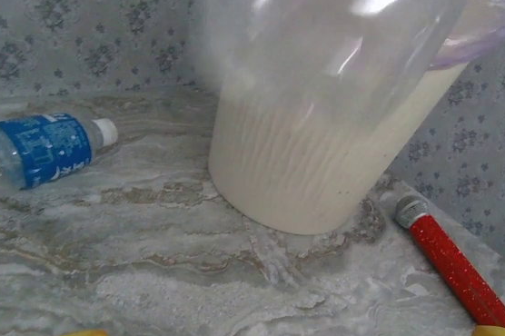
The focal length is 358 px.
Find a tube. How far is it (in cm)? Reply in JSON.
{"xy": [455, 265], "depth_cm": 46.9}
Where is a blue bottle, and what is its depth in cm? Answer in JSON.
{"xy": [46, 147], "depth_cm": 33.8}
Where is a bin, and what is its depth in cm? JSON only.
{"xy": [296, 170], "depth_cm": 37.6}
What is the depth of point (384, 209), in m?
0.57
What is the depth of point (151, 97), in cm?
56.7
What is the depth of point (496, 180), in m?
0.64
